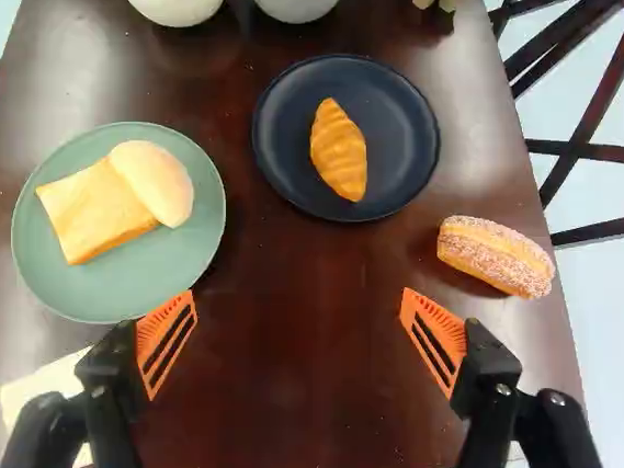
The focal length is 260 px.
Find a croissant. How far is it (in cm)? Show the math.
Position in the image: (340, 150)
Opposite edges: (338, 104), (338, 194)
Size in the image = 194 − 104 = 90 px
Real size ≈ 12.0 cm
Depth = focal length × real size / size in the image = 260 × 12.0 / 90 = 34.7 cm
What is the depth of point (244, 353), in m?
0.307
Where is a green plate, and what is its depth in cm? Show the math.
Position in the image: (156, 284)
Opposite edges: (23, 278), (213, 164)
Size in the image = √((213 − 23)² + (278 − 164)²) = 222 px
Real size ≈ 26.0 cm
Depth = focal length × real size / size in the image = 260 × 26.0 / 222 = 30.5 cm
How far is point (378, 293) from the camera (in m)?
0.329
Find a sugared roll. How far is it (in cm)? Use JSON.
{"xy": [495, 259], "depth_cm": 28.6}
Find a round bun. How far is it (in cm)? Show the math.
Position in the image: (156, 180)
Opposite edges: (128, 141), (189, 216)
Size in the image = √((189 − 128)² + (216 − 141)²) = 97 px
Real size ≈ 10.7 cm
Depth = focal length × real size / size in the image = 260 × 10.7 / 97 = 28.7 cm
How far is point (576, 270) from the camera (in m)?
1.124
